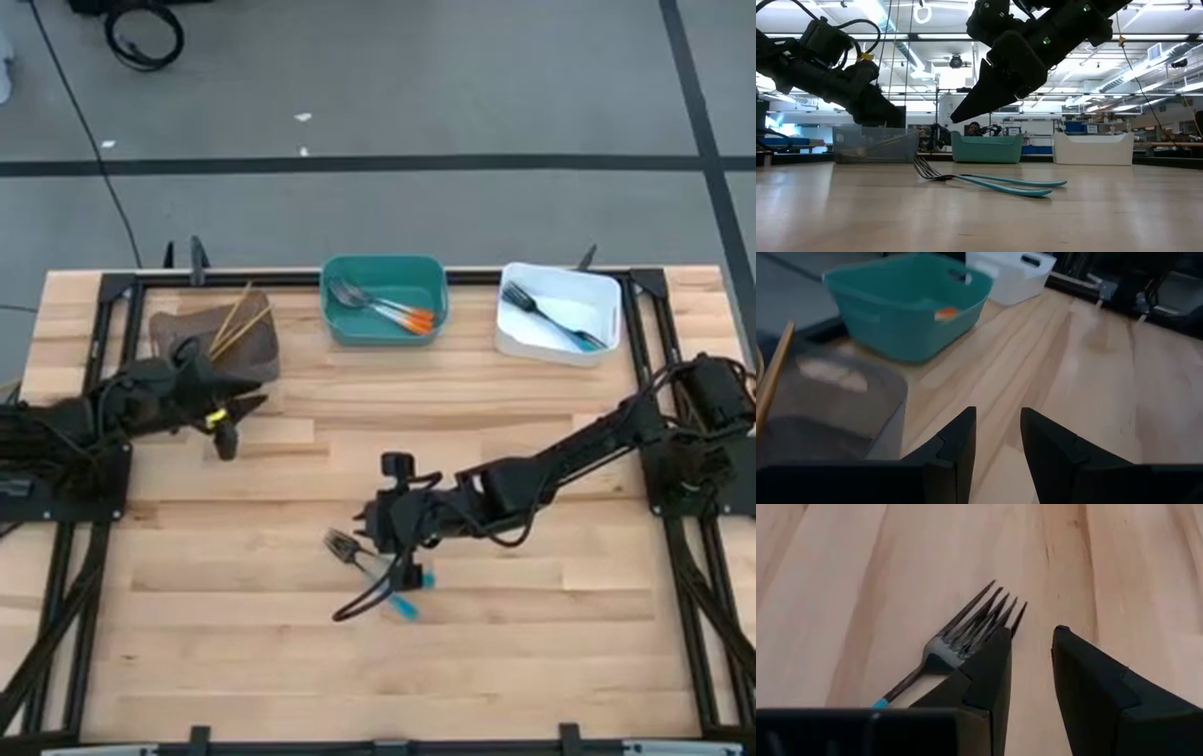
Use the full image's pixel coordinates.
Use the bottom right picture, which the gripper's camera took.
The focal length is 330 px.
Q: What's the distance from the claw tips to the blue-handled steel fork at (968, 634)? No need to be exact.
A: 0.07 m.
